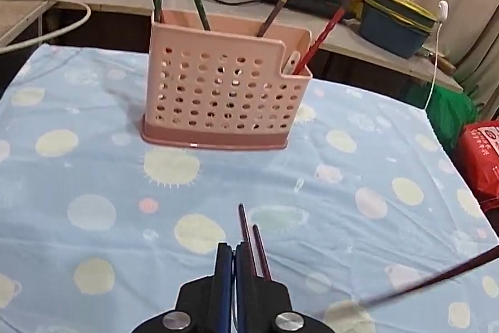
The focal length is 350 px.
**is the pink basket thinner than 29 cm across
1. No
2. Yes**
2

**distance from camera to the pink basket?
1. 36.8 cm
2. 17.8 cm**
1

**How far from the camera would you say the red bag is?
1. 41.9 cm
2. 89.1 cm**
2

